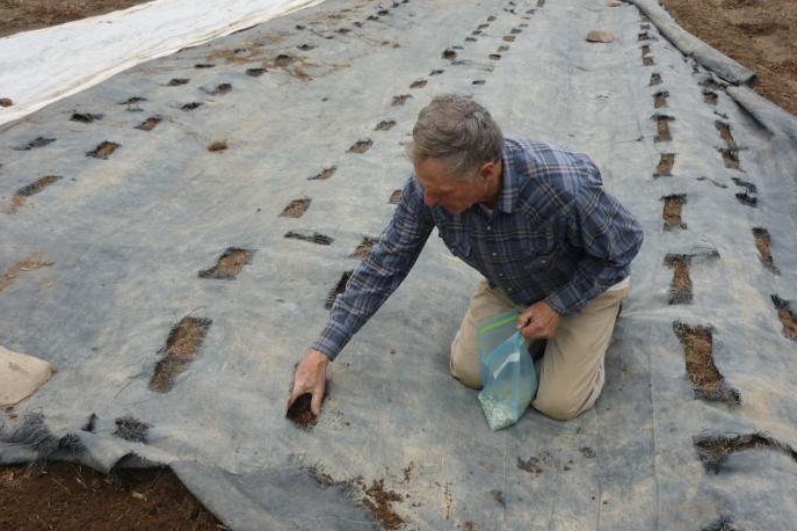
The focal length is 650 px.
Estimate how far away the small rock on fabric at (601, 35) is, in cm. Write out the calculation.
Edge pixels: (585, 38), (614, 38)
Real size ≈ 28.5 cm
Apparent size = 614 - 585 = 29 px
Depth = focal length × real size / apparent size = 650 × 28.5 / 29 = 638.8 cm
